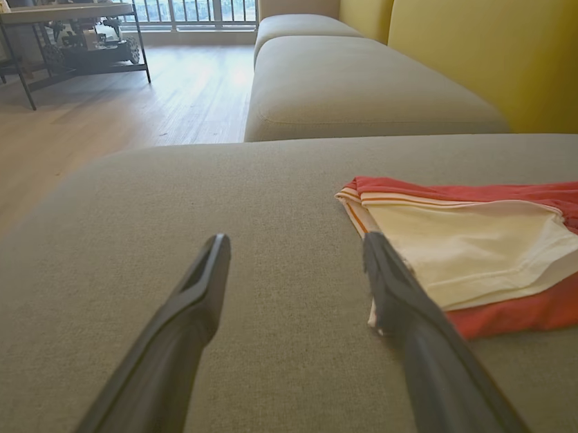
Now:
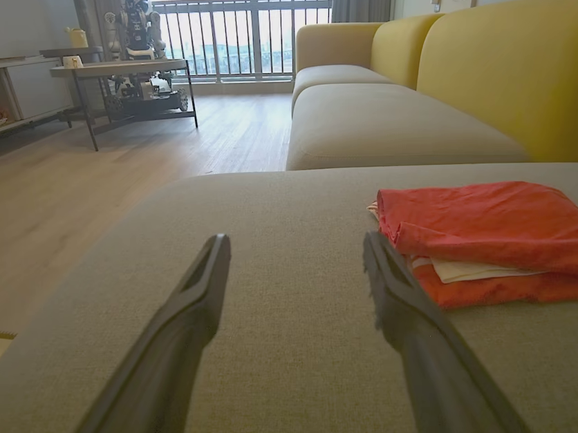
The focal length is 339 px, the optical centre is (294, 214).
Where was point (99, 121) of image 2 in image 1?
[38, 74]
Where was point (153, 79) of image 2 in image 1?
[98, 26]
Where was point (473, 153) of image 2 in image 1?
[449, 120]
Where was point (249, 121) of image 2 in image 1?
[208, 75]
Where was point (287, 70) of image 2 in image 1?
[250, 18]
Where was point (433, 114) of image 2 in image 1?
[406, 73]
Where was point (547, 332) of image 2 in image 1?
[553, 370]
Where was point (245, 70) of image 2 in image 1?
[203, 17]
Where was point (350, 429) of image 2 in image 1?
out of view
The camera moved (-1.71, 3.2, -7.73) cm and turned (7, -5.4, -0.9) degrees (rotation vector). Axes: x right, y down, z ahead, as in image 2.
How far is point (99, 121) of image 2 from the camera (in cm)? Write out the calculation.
In image 1: (38, 74)
Lens distortion: too large to triangulate
Depth ≈ 260.9 cm
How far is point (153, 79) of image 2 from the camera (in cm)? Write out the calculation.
In image 1: (98, 26)
Lens distortion: small
Without the rotation = (98, 26) rotated by (-7, 5.4, 0.9) degrees = (150, 82)
Shift in x = 150 − 153 = -3 px, too small to triangulate
Depth ≈ 298.8 cm
